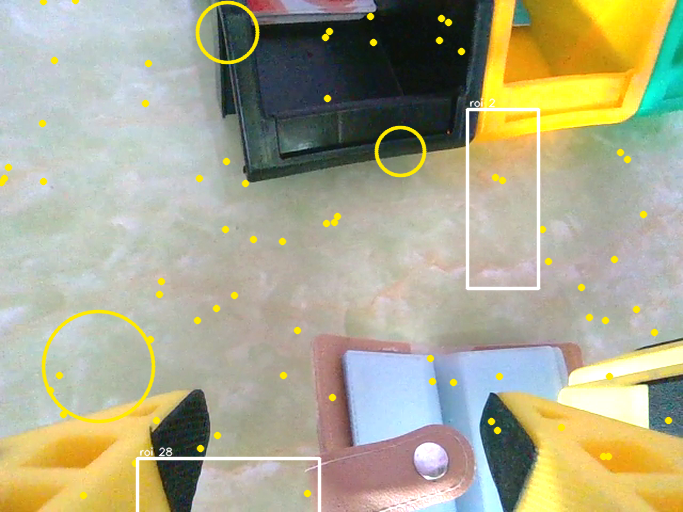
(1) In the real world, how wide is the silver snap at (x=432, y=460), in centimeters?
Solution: My estimate is 1.0 cm.
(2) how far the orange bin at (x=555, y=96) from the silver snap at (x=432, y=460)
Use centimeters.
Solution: Just about 20.2 cm.
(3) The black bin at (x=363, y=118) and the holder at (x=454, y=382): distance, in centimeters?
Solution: approx 12.8 cm
